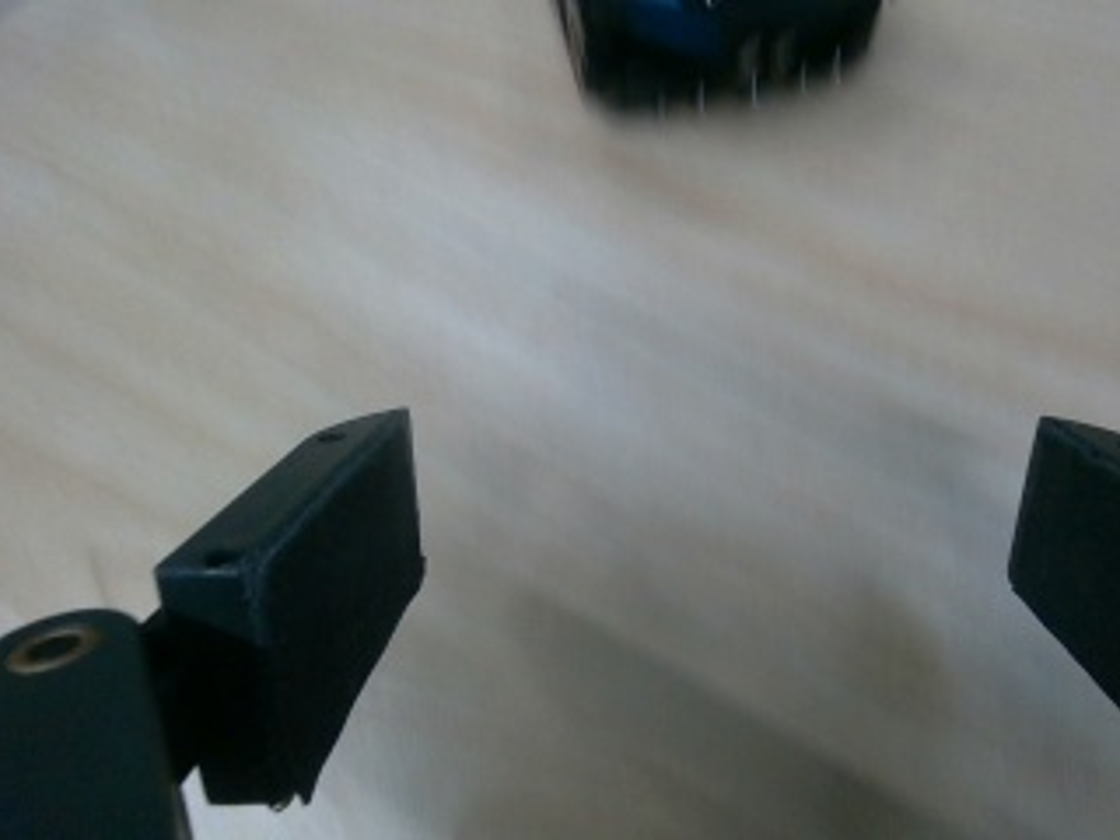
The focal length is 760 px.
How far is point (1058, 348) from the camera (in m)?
0.14
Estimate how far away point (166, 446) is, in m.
0.14
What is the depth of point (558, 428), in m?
0.14
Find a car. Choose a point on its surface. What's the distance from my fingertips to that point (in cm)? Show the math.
Where the fingertips would meet: at (699, 463), depth ≈ 11.2 cm
Car: at (652, 47), depth ≈ 16.9 cm
Forward = object depth − fingertip depth = 16.9 − 11.2 = 5.7 cm
Right of the fingertips ≈ -0.6 cm
Down from the fingertips ≈ -9.0 cm
Distance = √(forward² + right² + down²) = √(5.7² + (-0.6)² + (-9.0)²) = 10.7 cm
